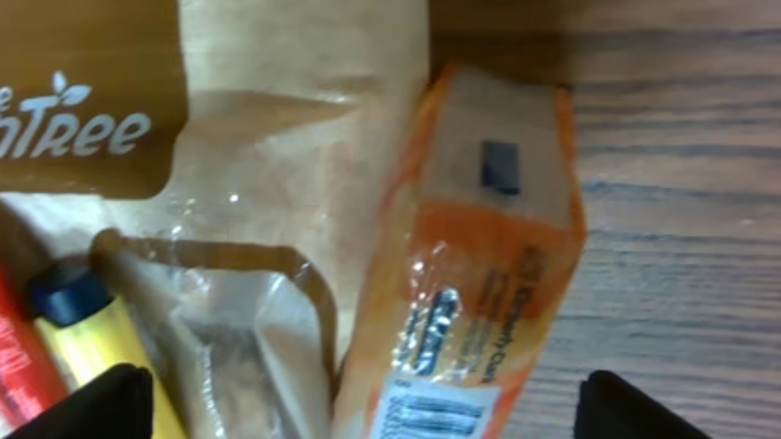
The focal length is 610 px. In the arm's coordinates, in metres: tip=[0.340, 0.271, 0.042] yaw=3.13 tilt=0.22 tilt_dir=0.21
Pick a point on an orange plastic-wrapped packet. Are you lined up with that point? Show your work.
Orange plastic-wrapped packet: at (482, 216)
Where the gripper would land: (366, 399)
Gap right in the image ≈ 0.016 m
Gap up in the image ≈ 0.037 m
Image right, in the arm's axes = (cos(yaw), sin(yaw)) = (cos(3.13), sin(3.13)) = (-1.000, 0.012)
Image up, in the arm's axes = (-sin(yaw), cos(yaw)) = (-0.012, -1.000)
Move = gap right × image right + gap up × image up = 0.016 × (-1.000, 0.012) + 0.037 × (-0.012, -1.000) = (-0.016, -0.037) m
New position = tip + move = (0.340, 0.271) + (-0.016, -0.037) = (0.324, 0.234) m
Length of the move = √((-0.016)² + (-0.037)²) = 0.040 m
Lined up (within 0.02 m)? 0.040 ≥ 0.02, so no
